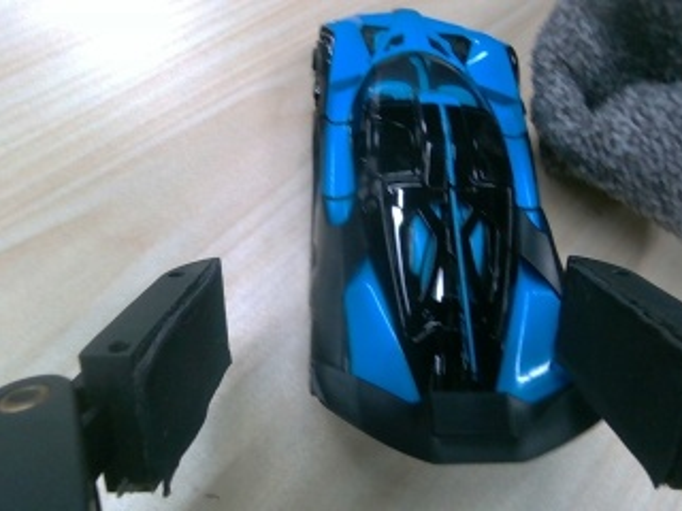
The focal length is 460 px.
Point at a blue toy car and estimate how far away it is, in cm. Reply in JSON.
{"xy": [435, 371], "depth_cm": 10.3}
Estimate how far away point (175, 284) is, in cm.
8.0
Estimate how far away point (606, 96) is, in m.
0.14
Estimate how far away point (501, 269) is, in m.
0.10
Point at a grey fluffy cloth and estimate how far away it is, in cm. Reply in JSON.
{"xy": [666, 75], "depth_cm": 13.1}
